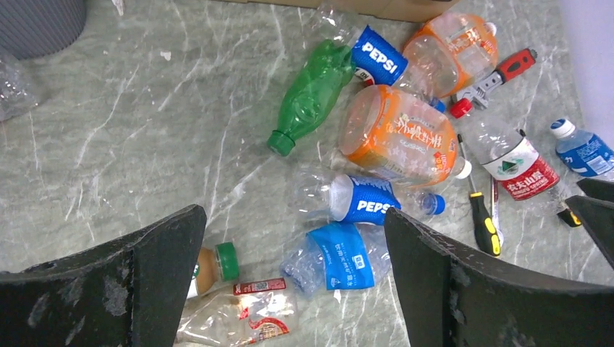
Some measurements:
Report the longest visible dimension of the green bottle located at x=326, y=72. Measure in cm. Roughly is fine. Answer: 16 cm
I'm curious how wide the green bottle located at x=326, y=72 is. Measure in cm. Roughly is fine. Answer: 6 cm
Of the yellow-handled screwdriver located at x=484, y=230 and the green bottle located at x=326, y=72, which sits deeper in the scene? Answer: the yellow-handled screwdriver
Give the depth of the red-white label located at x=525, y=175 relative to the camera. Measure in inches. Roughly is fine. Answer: 18 in
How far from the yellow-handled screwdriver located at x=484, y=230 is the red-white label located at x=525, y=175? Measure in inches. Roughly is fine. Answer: 4 in
